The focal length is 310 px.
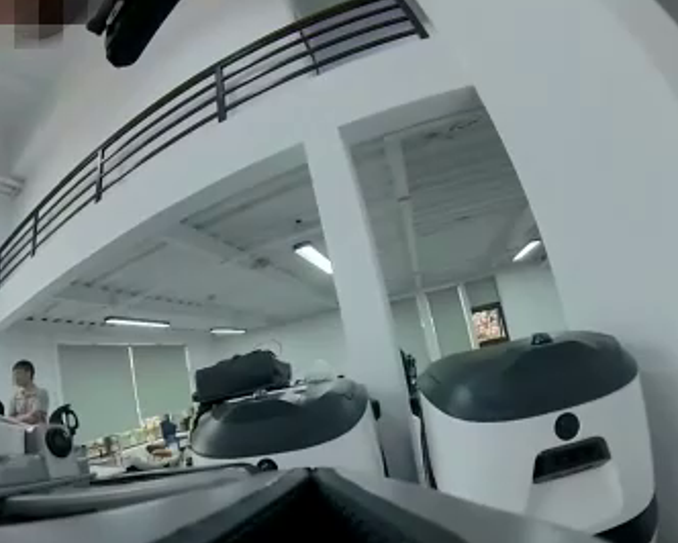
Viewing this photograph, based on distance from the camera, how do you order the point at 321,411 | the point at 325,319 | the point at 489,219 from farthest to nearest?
1. the point at 325,319
2. the point at 489,219
3. the point at 321,411

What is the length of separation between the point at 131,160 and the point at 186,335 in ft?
13.60

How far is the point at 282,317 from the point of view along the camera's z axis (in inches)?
218.71

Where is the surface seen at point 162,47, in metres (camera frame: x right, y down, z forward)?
(-1.836, -2.471, 2.694)

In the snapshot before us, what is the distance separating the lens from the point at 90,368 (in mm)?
4162

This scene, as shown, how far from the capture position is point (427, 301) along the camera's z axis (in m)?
6.01

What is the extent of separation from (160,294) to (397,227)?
3228 millimetres

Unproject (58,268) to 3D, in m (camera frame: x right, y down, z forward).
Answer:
(-2.613, -0.105, 2.252)

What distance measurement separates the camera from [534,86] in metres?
0.92

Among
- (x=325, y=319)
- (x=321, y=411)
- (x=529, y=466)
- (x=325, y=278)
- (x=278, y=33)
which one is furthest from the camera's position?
(x=325, y=319)

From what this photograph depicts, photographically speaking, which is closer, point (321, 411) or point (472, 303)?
point (321, 411)

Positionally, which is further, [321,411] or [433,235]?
[433,235]

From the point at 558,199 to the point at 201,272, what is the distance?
3457 mm

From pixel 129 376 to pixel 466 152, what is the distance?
20.834 feet

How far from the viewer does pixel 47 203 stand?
282.1 cm

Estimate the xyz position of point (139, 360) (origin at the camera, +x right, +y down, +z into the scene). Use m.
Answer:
(-3.875, 1.657, 5.123)

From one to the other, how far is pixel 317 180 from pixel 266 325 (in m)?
4.52

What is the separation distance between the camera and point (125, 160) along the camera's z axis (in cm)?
244.6

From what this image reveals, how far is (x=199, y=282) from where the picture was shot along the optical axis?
3694 mm

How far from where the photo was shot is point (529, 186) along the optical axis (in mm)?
1257

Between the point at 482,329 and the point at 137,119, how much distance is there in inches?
249.33

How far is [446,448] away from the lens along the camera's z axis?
1.946ft
